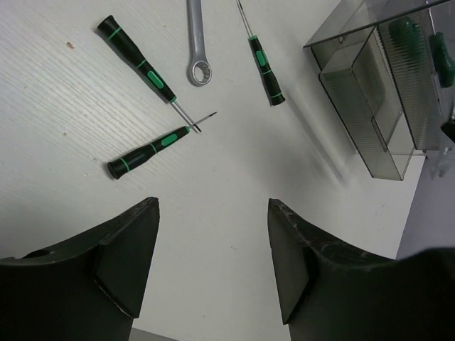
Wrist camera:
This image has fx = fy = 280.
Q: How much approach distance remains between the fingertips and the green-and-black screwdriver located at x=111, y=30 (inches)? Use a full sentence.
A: Along the gripper's pointing direction, the green-and-black screwdriver located at x=111, y=30 lies ahead of the fingertips by 7.2in.
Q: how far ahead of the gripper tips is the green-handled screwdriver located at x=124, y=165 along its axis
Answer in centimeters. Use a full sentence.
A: The green-handled screwdriver located at x=124, y=165 lies ahead of the gripper tips, along the gripper axis, by 9.4cm.
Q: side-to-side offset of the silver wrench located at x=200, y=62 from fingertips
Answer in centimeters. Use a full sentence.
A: The off-center distance of the silver wrench located at x=200, y=62 from the gripper centerline is 2.2cm left.
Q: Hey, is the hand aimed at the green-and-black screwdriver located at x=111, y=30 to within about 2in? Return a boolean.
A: False
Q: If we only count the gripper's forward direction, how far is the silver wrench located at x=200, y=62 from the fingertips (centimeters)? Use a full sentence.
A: The forward distance from the fingertips along the gripper's pointing direction to the silver wrench located at x=200, y=62 is 22.1cm.
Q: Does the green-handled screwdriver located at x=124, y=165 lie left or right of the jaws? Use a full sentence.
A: To center on the green-handled screwdriver located at x=124, y=165, the arm must translate left.
